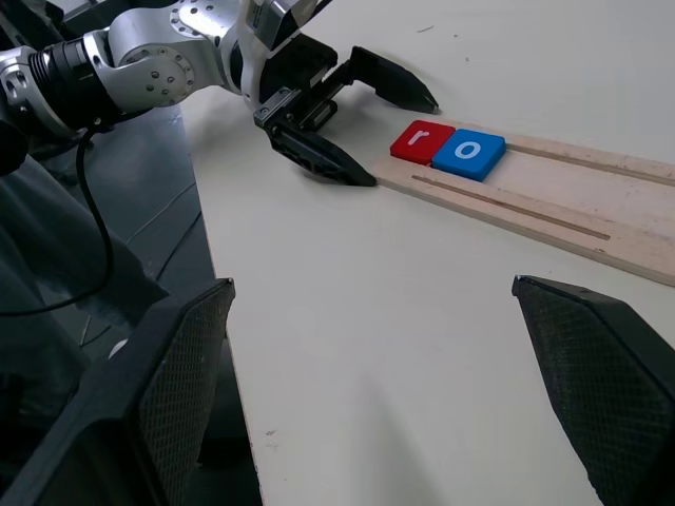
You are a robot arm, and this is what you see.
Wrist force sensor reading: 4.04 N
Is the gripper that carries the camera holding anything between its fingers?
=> No, the fingers at the edge of the photo are open with nothing held between them.
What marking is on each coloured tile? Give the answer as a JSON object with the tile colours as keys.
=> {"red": "white letter r", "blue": "white letter o"}
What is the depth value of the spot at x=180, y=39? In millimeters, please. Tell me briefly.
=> It's 300 millimeters away.
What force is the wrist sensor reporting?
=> The wrist sensor is reporting 4.04 N.
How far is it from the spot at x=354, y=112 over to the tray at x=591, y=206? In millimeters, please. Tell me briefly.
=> Around 186 millimeters, point to point.
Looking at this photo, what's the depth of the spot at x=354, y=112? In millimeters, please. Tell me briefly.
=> It's roughly 330 millimeters from the lens.
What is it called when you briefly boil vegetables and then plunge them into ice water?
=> Blanching
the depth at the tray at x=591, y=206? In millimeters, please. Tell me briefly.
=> That's 214 millimeters.
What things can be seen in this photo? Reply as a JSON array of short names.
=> ["robot arm", "black gripper fingers", "red letter tile", "blue letter tile", "wooden tile holder", "white table", "black cable", "person's leg"]
